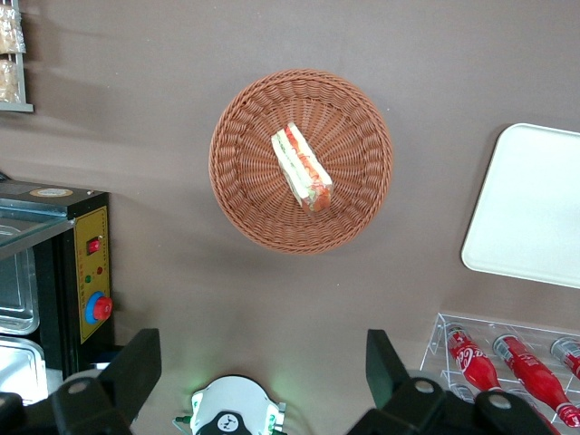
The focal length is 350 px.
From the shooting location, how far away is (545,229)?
62.5 centimetres

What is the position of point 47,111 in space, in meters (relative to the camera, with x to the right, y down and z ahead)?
(-0.423, -0.192, 0.603)

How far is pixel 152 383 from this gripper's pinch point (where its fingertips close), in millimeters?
51

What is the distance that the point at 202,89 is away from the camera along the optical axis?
0.583 m

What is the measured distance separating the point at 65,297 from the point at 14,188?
0.205 meters

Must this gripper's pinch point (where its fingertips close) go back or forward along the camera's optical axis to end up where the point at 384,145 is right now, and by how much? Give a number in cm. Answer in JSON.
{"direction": "forward", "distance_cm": 38.2}

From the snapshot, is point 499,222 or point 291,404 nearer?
point 499,222

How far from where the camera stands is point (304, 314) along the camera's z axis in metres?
0.694

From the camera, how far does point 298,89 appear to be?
550mm

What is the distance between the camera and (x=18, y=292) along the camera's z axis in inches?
22.36

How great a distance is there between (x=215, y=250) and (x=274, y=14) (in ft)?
1.358

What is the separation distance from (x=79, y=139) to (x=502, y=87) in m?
0.719

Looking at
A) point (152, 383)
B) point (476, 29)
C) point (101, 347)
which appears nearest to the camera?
point (152, 383)

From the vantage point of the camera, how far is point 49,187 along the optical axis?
61.6cm

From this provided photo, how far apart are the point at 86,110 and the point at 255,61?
30.3cm

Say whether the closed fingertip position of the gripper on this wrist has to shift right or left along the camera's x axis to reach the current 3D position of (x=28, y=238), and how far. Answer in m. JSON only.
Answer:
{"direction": "left", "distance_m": 0.330}

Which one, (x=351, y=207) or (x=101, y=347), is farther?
(x=101, y=347)

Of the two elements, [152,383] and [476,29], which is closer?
[152,383]

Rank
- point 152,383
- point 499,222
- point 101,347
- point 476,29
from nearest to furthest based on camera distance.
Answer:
point 152,383
point 476,29
point 499,222
point 101,347

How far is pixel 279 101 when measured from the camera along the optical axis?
1.888ft

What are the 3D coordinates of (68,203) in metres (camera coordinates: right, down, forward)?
(-0.347, -0.029, 0.541)

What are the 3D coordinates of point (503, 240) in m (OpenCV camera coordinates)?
(0.383, 0.033, 0.635)

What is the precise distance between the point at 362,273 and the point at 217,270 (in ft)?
0.906

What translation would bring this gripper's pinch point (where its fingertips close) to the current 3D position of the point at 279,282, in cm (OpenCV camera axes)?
(-1.3, 6.3, 51.3)

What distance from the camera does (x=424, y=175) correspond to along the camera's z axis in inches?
23.94

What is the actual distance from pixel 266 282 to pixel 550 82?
0.585 meters

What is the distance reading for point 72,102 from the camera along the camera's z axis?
0.597m
